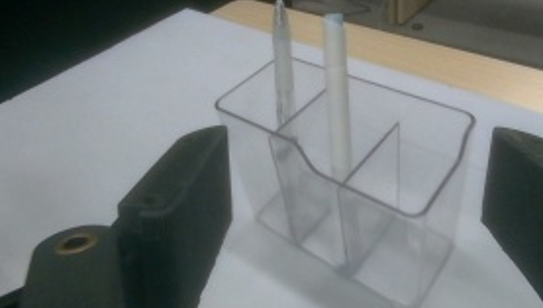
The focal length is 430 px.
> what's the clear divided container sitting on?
a white surface
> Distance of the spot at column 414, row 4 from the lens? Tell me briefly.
The spot at column 414, row 4 sits 72.0 inches from the camera.
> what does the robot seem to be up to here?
it seems to be lining up its gripper around a clear plastic holder, maybe to grab it.
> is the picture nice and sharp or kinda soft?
it's kinda soft and a bit grainy.
